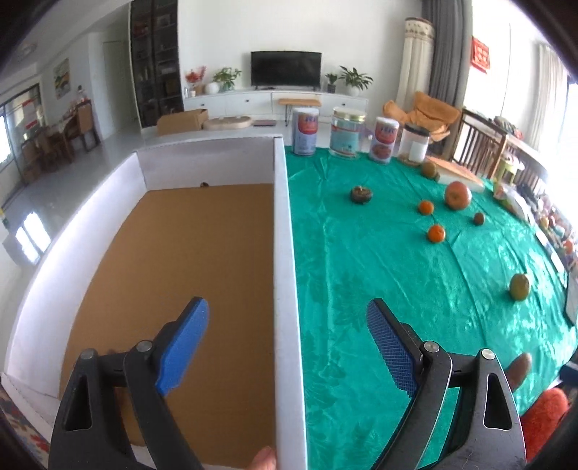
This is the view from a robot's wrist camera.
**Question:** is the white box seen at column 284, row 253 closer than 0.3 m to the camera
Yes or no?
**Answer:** yes

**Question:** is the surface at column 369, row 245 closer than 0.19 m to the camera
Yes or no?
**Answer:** no

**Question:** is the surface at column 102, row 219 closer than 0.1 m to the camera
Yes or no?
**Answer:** no

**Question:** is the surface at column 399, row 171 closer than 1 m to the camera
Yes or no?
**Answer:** yes

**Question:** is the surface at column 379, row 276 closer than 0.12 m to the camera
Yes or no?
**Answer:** no

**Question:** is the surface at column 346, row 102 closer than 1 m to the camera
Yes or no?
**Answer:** no

